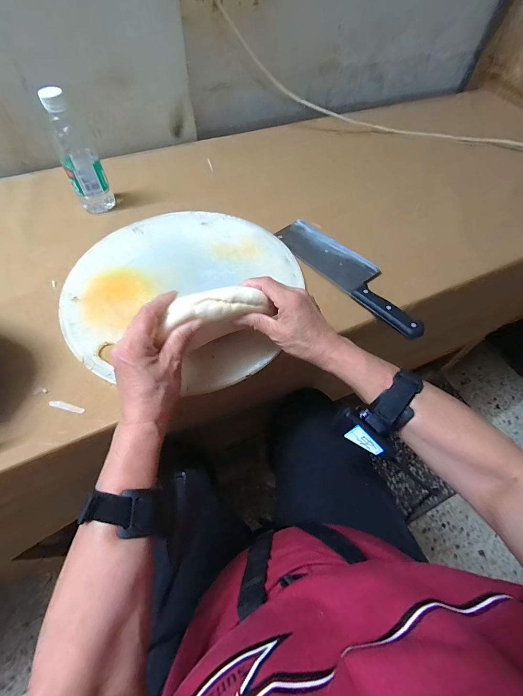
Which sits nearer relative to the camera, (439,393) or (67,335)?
(439,393)

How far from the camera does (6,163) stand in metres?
0.613

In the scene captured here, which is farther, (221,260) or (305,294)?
(221,260)

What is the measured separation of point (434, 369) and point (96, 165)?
1.144 m

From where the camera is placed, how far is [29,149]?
61.2cm

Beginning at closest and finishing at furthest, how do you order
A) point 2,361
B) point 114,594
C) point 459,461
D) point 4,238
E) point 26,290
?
point 114,594, point 459,461, point 2,361, point 26,290, point 4,238

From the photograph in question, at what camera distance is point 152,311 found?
0.297 metres

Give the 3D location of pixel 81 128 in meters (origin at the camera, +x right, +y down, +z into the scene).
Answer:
(-0.362, -0.441, 0.621)

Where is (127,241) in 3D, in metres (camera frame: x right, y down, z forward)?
(-0.220, -0.175, 0.510)

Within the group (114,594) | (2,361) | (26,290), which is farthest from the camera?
(26,290)

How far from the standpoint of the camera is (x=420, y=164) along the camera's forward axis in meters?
0.742

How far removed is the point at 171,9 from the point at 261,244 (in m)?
0.465

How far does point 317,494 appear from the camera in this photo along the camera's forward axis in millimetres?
595

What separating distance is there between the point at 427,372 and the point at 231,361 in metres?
0.949

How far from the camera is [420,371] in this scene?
3.624 ft

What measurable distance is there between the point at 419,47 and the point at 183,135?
0.785 metres

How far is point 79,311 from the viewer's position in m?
0.433

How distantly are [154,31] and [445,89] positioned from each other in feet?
3.112

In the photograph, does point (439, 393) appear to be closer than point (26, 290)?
Yes

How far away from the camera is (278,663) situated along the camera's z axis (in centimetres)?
19.5

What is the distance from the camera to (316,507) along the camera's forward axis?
0.587 meters

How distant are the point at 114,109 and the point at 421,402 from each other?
781mm

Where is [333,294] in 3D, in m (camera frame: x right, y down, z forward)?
(0.110, -0.082, 0.472)
